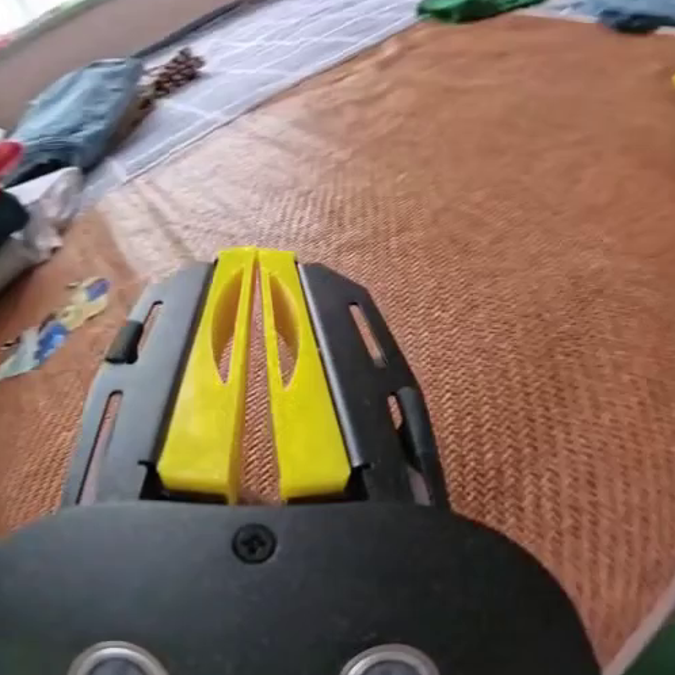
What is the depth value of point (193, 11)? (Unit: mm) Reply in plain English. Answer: About 1816 mm.
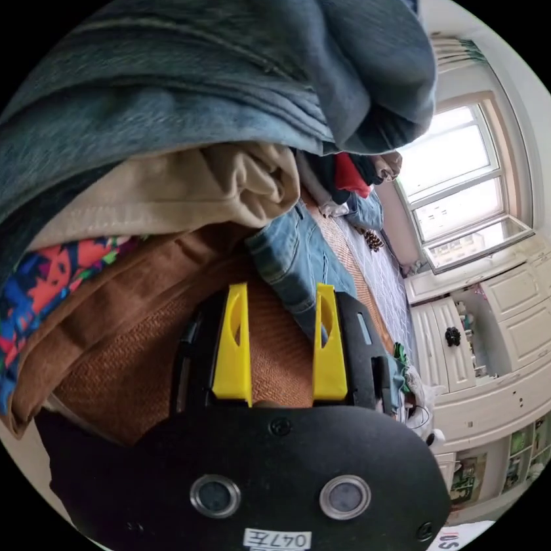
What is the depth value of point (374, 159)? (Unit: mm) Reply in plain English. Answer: About 476 mm.
